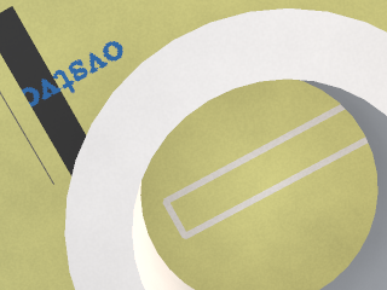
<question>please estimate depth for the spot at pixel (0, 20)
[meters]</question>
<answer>Around 0.210 m</answer>
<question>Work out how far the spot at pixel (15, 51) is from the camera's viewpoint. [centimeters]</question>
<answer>Around 21.1 cm</answer>
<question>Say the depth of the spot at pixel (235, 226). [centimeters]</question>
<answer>Around 22.0 cm</answer>
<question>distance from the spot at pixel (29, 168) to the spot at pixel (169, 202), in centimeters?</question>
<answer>Around 4.5 cm</answer>
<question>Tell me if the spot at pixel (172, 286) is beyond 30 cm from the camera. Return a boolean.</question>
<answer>False</answer>
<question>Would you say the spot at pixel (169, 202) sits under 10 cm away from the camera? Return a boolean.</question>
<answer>False</answer>
